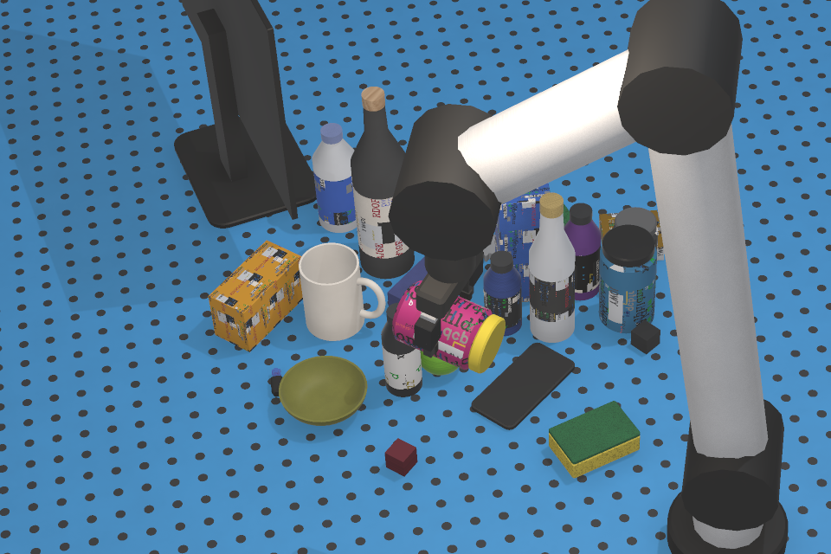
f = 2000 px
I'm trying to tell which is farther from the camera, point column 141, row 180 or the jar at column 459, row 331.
point column 141, row 180
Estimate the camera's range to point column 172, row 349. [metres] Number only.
2.69
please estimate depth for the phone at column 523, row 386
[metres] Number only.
2.60
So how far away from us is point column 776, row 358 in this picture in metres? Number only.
2.62
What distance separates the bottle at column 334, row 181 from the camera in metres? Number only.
2.77
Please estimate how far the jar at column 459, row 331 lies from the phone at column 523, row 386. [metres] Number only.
0.42
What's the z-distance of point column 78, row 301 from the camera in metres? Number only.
2.77
